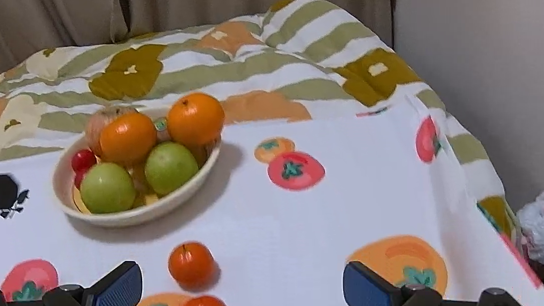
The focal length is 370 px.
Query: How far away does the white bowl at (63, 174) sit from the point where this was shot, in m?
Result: 0.406 m
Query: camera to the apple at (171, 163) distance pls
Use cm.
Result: 35.4 cm
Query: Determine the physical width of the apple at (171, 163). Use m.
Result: 0.051 m
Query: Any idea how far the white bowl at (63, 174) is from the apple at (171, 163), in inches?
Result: 6.0 in
